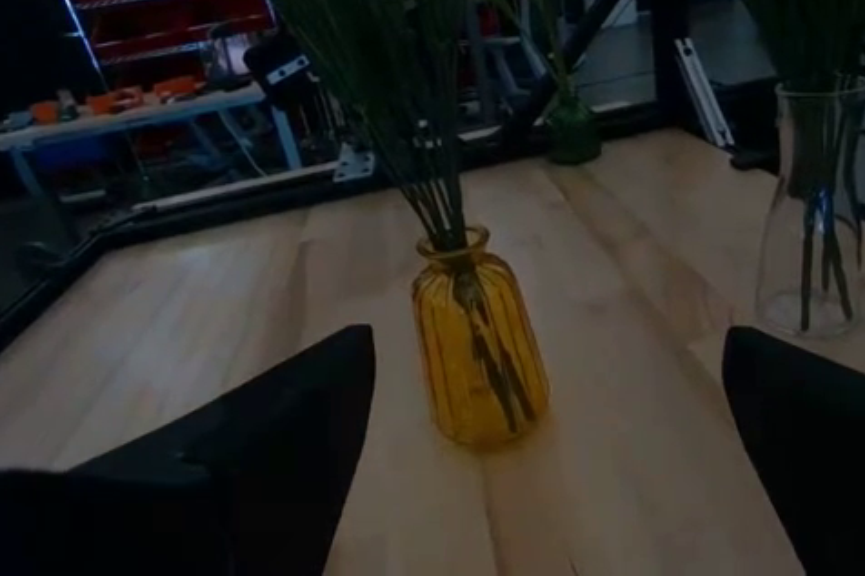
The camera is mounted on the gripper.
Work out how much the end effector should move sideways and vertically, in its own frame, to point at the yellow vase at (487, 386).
Left 2.0 centimetres, then down 11.3 centimetres.

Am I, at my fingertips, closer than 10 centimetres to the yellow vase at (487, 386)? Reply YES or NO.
NO.

